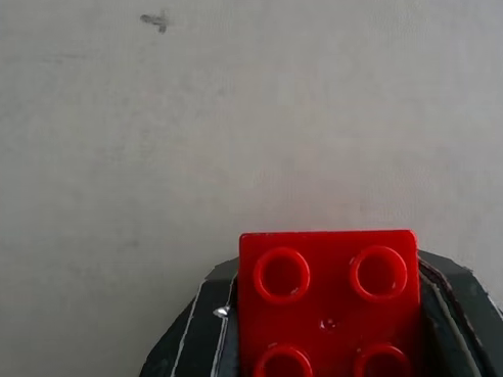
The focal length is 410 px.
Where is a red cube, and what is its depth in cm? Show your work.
Position in the image: (329, 311)
Edge pixels: (239, 325), (421, 321)
Size in the image = √((421 - 239)² + (325 - 321)²) = 182 px
Physical size ≈ 3.2 cm
Distance = focal length · physical size / size in the image = 410 · 3.2 / 182 = 7.2 cm
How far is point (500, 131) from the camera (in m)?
0.113
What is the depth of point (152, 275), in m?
0.101
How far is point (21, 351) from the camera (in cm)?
9.5
